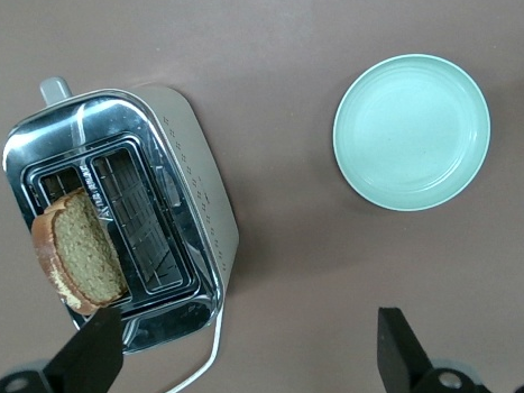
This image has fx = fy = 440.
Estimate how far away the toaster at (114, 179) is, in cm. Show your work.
Real span ≈ 24.4 cm
Edge pixels: (81, 95), (177, 337)
Span in the image = √((177 - 81)² + (337 - 95)²) = 260 px
Depth = focal length × real span / span in the image = 440 × 24.4 / 260 = 41.3 cm
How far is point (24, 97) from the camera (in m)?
0.559
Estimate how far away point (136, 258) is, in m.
0.413
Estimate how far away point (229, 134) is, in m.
0.567
